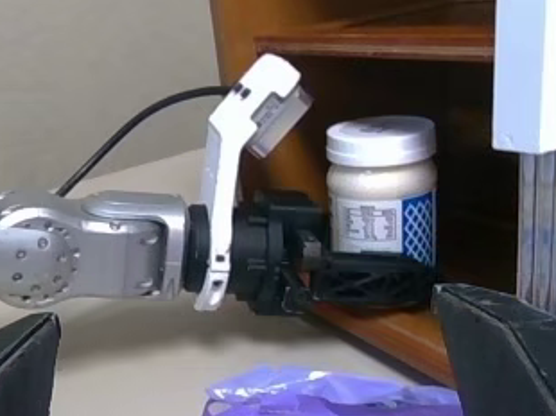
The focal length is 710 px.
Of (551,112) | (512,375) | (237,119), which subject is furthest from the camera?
(237,119)

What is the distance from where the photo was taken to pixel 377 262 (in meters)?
0.365

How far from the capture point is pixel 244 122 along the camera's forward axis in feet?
1.154

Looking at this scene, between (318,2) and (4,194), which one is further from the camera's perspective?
(318,2)

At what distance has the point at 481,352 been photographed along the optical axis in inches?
3.85

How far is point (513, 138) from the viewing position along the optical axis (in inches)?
10.58

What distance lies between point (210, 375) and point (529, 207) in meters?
0.174

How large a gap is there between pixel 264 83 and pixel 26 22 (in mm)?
713

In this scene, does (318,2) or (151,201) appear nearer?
(151,201)

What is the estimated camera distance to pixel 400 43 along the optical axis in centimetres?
33.3

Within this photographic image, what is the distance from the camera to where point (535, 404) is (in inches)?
3.18

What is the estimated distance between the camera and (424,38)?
323mm

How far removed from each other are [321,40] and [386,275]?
122 mm

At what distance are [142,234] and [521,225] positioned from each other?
16.8cm

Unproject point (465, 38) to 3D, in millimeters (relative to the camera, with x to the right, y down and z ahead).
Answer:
(73, -67, 304)

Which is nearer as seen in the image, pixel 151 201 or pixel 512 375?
pixel 512 375

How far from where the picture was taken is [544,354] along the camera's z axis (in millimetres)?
86

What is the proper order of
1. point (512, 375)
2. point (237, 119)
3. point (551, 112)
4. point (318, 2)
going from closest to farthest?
point (512, 375)
point (551, 112)
point (237, 119)
point (318, 2)

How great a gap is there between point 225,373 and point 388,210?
11.9cm

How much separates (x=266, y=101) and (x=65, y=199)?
0.110m

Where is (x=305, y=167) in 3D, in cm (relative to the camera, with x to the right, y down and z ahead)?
(1.7, -2.6, 47.5)

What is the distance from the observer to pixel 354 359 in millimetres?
382

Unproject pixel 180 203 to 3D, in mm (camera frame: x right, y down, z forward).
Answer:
(-51, -2, 362)
